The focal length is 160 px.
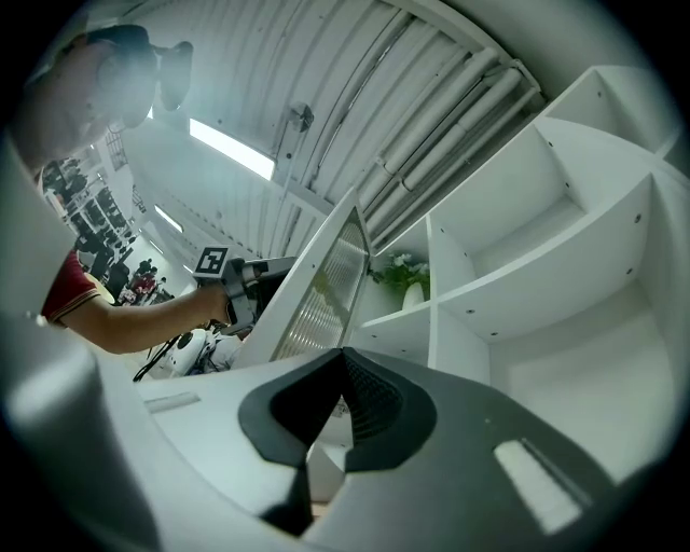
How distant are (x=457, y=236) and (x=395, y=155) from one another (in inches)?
26.97

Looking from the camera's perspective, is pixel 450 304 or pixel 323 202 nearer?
pixel 450 304

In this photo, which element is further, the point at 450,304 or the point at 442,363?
the point at 450,304

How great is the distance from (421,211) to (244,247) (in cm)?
310.8

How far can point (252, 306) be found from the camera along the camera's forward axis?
248mm

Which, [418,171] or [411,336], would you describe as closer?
[411,336]

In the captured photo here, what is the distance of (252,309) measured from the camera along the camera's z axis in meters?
0.245

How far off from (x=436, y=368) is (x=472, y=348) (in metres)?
0.144

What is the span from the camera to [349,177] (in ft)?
4.550

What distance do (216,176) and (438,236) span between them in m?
2.781

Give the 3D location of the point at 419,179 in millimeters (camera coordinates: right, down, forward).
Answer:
(450, -563, 866)

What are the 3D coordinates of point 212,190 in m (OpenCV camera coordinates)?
(-2.068, -1.267, 1.956)

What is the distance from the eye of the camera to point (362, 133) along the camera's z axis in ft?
3.496

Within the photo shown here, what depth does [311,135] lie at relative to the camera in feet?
3.801

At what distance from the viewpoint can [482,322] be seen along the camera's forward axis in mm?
255

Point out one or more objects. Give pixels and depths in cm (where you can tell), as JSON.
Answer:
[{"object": "door", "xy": [322, 302]}, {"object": "potted plant", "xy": [405, 274], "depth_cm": 54.9}]

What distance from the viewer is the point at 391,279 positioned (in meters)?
0.589

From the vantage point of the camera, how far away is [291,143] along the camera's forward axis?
125.0 cm
